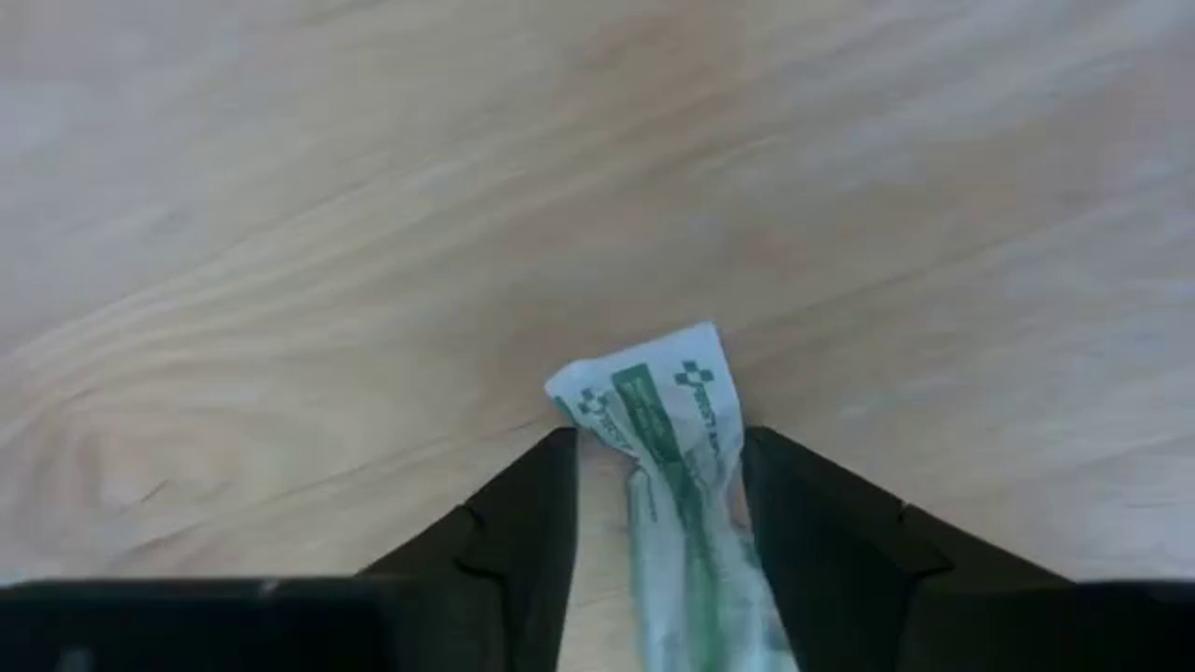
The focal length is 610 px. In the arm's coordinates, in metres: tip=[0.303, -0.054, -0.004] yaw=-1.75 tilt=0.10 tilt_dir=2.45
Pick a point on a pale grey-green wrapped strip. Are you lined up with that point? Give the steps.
Pale grey-green wrapped strip: pixel (667, 420)
Where the gripper would land: (658, 447)
Error right in the image ~ 0.001 m
Error up in the image ~ 0.007 m
Image right, in the arm's axes = (cos(yaw), sin(yaw)) = (cos(-1.75), sin(-1.75)) = (-0.178, -0.984)
Image up, in the arm's axes = (-sin(yaw), cos(yaw)) = (0.984, -0.178)
Move = error right * image right + error up * image up = 0.001 * (-0.178, -0.984) + 0.007 * (0.984, -0.178) = (0.007, -0.002) m
Goal = tip + move = (0.303, -0.054) + (0.007, -0.002) = (0.310, -0.056) m
Length of the move = sqrt(0.007**2 + (-0.002)**2) = 0.007 m
Lined up (within 0.02 m)? 0.007 < 0.02, so yes
